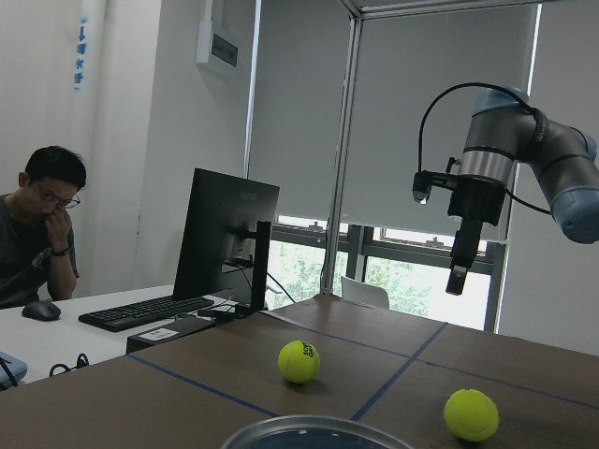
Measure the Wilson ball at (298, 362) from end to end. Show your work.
Real size ≈ 6.7 cm
Edges: (278, 362), (319, 362)
Apparent size = 319 - 278 = 41 px
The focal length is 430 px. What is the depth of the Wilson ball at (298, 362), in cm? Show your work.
Distance from the camera = focal length × real size / apparent size = 430 × 6.7 / 41 = 70.3 cm
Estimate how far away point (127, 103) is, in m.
2.323
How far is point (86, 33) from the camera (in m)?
2.325
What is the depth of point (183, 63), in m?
2.448
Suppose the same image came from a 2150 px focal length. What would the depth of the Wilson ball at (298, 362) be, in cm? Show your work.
Distance from the camera = focal length × real size / apparent size = 2150 × 6.7 / 41 = 351.3 cm
